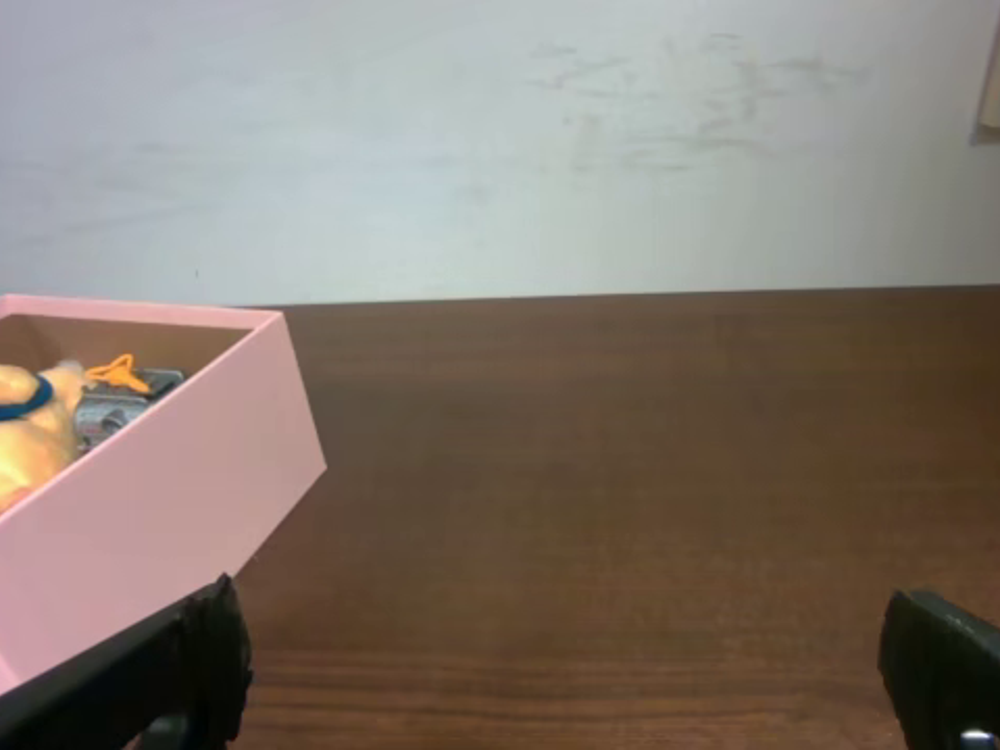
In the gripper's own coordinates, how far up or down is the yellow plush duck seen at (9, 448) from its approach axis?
10.0 centimeters down
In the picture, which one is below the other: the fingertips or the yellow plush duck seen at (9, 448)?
the fingertips
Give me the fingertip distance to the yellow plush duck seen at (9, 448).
36.4 centimeters
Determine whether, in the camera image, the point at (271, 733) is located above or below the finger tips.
below
